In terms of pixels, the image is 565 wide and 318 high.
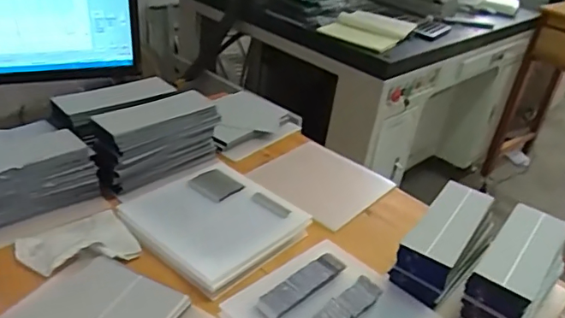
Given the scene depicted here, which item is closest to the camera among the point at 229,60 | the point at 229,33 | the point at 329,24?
the point at 329,24

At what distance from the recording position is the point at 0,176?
52.0 centimetres

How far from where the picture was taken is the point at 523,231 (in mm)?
540

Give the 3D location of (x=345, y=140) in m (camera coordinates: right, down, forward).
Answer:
(0.191, -0.056, 1.558)

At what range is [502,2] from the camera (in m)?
2.11

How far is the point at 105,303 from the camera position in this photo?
0.47 m

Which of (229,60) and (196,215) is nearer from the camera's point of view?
(196,215)

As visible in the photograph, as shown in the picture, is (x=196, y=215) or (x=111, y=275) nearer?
(x=111, y=275)

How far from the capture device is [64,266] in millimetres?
505

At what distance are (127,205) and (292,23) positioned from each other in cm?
106.8

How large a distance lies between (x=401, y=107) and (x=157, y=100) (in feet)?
3.23

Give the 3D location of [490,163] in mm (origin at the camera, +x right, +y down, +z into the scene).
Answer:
(1099, 25, 2701)

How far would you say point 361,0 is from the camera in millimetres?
1837

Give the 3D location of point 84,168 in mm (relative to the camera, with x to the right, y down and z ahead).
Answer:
(-228, 11, 589)

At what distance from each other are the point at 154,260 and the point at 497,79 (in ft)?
6.31

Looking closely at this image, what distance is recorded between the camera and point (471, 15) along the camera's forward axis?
206.1 cm

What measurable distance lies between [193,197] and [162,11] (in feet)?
7.72

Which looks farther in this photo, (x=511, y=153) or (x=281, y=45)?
(x=511, y=153)

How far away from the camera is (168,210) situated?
0.57m

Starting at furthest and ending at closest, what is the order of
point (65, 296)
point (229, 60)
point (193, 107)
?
point (229, 60)
point (193, 107)
point (65, 296)

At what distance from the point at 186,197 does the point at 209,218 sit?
1.58 inches

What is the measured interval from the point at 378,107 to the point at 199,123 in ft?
2.83

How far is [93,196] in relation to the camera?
61.1cm
